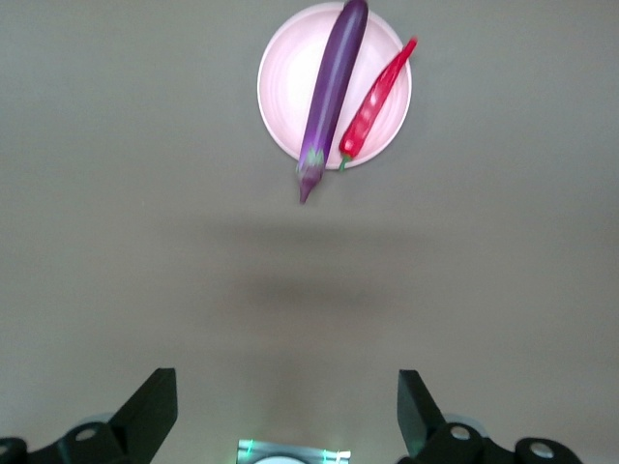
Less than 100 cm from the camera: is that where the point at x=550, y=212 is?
yes
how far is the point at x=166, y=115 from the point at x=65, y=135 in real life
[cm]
15.5 cm
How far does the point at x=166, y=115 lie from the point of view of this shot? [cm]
52.2 cm
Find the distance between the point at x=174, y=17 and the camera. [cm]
49.1 cm
